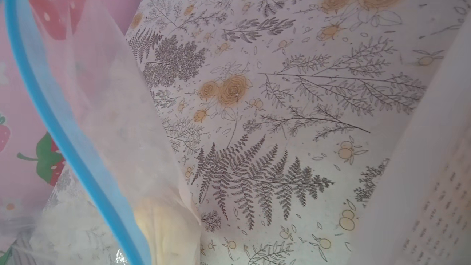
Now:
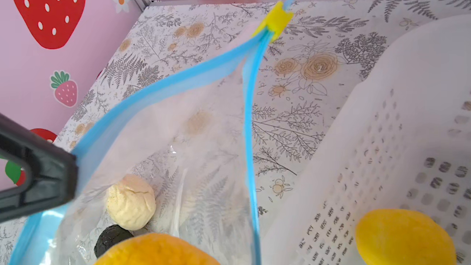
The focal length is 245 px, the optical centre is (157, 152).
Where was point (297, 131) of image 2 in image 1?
[364, 78]
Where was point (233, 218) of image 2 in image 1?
[290, 195]
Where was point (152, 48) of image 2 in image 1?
[166, 17]
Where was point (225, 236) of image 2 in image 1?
[282, 216]
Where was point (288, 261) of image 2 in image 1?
[396, 253]
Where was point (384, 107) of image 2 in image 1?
out of view
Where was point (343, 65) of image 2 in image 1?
out of view
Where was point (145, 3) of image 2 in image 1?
out of view
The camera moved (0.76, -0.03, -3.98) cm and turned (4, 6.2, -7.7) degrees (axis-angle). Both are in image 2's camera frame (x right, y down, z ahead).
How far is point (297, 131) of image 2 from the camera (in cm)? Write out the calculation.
Match in image 1: (364, 78)
Lens distortion: small, but non-square pixels can throw off triangulation
Estimated depth ~ 30.1 cm
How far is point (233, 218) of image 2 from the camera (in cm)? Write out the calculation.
Match in image 1: (290, 195)
Lens distortion: small
Corrected for the turn = (290, 195) rotated by (-4, -6.2, 7.7) degrees = (252, 226)
Disparity in x = 252 - 233 = 19 px
Pixels from centre = 252 - 157 = 95 px
Depth = (focal length * move right - pixels from centre * move ahead) / disparity = (245 * 0.76 - 95 * (-3.98)) / 19 = (186.2 - (-378.1)) / 19 = 564.3 / 19 = 29.7 cm
